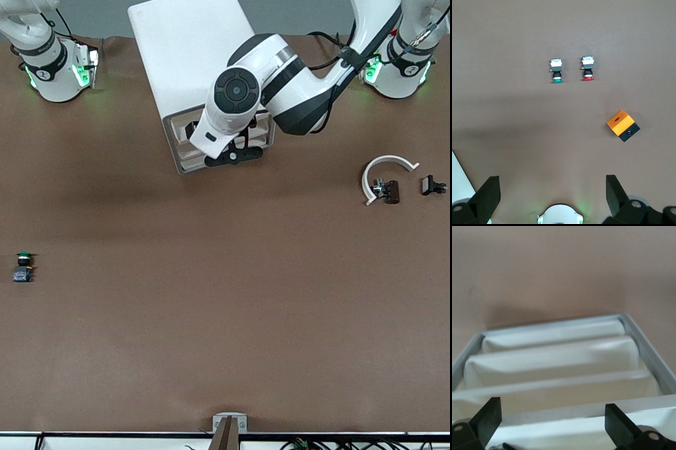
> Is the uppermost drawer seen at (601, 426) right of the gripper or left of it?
right
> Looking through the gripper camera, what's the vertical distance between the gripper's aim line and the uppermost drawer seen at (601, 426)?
down 1.8 cm
